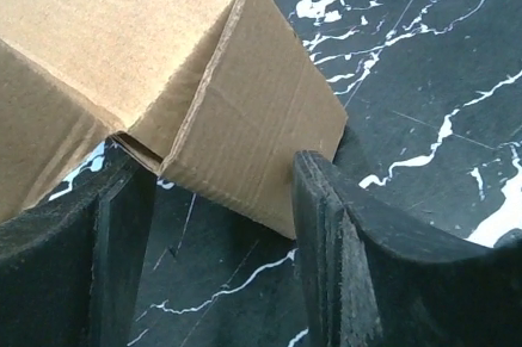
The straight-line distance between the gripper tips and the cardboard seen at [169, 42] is 5.0 cm.
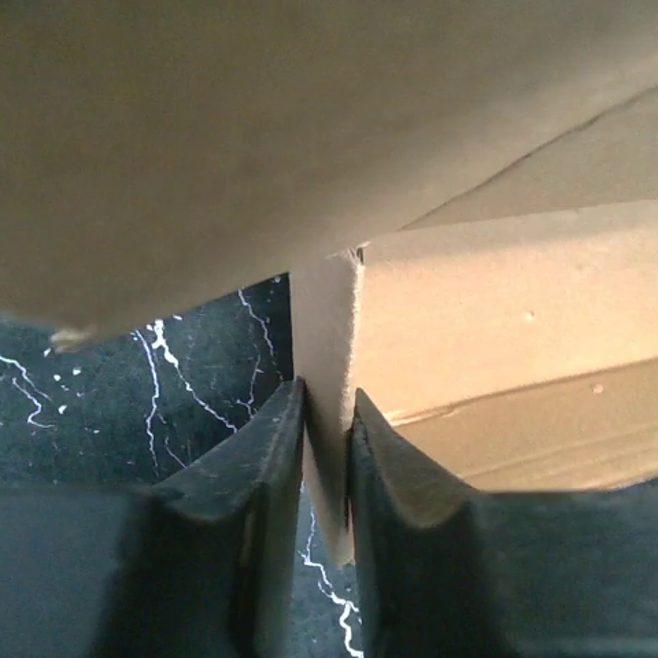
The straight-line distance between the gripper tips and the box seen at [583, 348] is 10.6 cm.
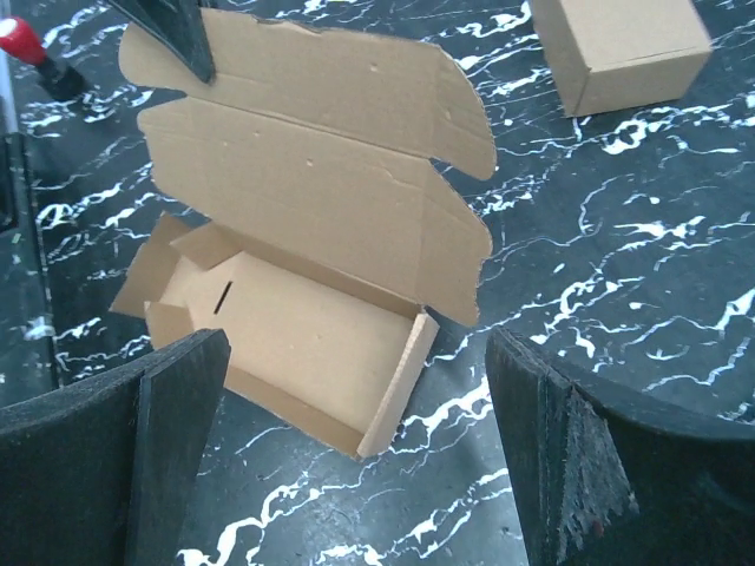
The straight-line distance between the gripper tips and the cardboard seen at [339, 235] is 14.1 cm.
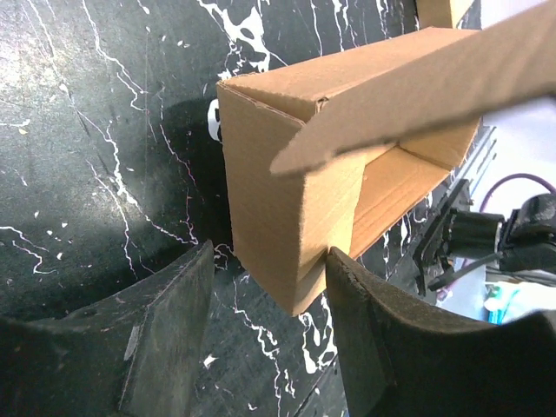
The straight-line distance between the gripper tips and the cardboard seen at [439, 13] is 31.1 cm.
